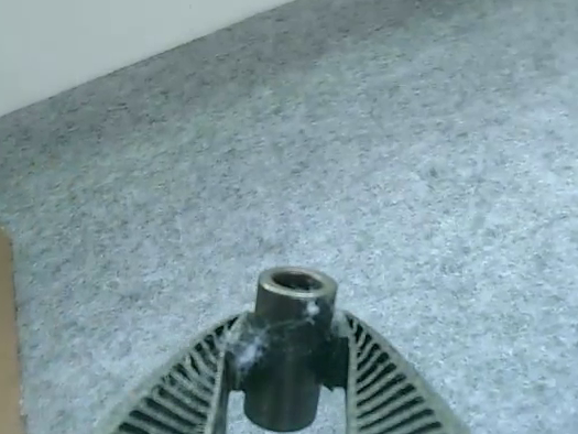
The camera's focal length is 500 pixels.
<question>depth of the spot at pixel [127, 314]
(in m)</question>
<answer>That's 0.244 m.</answer>
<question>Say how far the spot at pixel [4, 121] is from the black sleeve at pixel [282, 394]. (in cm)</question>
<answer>approx 38.5 cm</answer>
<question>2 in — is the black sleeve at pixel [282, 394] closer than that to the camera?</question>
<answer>nope</answer>
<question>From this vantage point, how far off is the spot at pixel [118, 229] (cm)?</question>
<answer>Roughly 28.7 cm.</answer>
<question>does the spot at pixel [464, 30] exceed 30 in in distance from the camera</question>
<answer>nope</answer>
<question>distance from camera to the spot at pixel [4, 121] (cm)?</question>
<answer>Somewhere near 40.5 cm.</answer>
